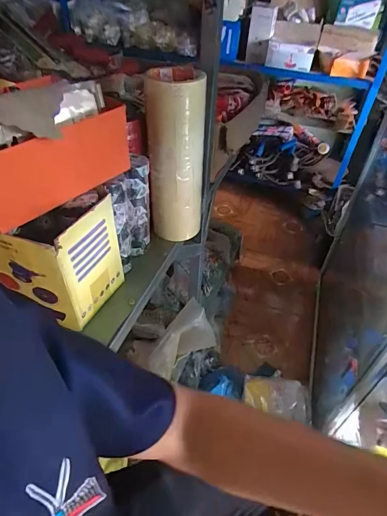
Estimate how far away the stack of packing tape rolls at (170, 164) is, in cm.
62.1
